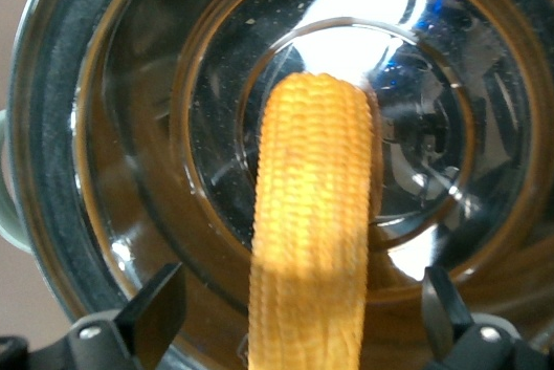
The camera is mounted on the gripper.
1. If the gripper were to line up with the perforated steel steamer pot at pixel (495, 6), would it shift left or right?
right
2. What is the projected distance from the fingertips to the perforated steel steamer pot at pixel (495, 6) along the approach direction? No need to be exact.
around 3 cm
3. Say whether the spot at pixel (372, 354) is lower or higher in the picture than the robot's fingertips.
lower
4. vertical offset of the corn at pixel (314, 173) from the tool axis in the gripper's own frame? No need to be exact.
4 cm up
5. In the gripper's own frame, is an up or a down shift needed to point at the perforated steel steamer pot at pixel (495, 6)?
up
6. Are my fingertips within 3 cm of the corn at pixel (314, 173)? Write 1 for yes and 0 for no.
0
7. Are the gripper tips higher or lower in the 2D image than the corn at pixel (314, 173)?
lower
